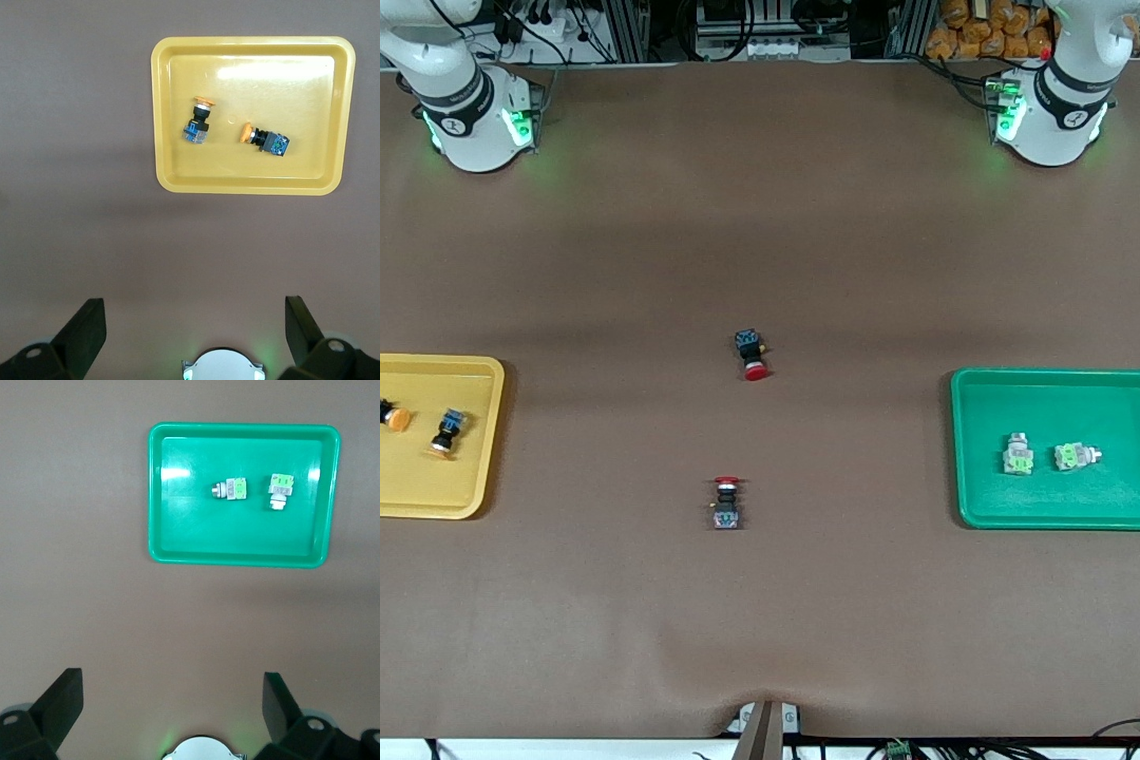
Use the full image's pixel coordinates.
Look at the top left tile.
Measure the straight-line distance from the yellow tray seen at (x=301, y=170) to the spot at (x=137, y=21). (in mm) No need to be exact. Reply in plain English. Answer: As the crow flies, the yellow tray seen at (x=301, y=170) to the spot at (x=137, y=21) is 386 mm.
Which is farther away in this picture, the spot at (x=154, y=320) or the spot at (x=137, y=21)? Reply in plain English. Answer: Comparing the spot at (x=154, y=320) with the spot at (x=137, y=21), the object at greater depth is the spot at (x=154, y=320).
What depth would a depth sensor at the camera report for the yellow tray seen at (x=301, y=170)? (in mm) No need to be exact. Reply in plain English. Answer: The camera is separated from the yellow tray seen at (x=301, y=170) by 552 mm.
Seen from the camera, which is farther off, the spot at (x=349, y=40) or the spot at (x=15, y=24)? Reply in plain English. Answer: Between the spot at (x=349, y=40) and the spot at (x=15, y=24), the more distant from the lens is the spot at (x=15, y=24).
How far away from the viewer does the spot at (x=35, y=182) sit? (in mm) No need to be exact. Reply in plain English. Answer: The camera's distance to the spot at (x=35, y=182) comes out to 635 mm.
Tell me the distance between the camera and the spot at (x=253, y=114). (in mm) No need to be exact. Reply in plain English. Answer: The depth of the spot at (x=253, y=114) is 538 mm.
How far back from the lens is the spot at (x=201, y=195)? (in mm) No need to be exact. Reply in plain English. Answer: The z-distance from the camera to the spot at (x=201, y=195) is 590 mm.
How far apart, point to point, are the spot at (x=35, y=182) and the spot at (x=154, y=320)? (in mm) No need to be exact. Reply in plain English. Answer: The 3D distance between the spot at (x=35, y=182) and the spot at (x=154, y=320) comes to 383 mm.
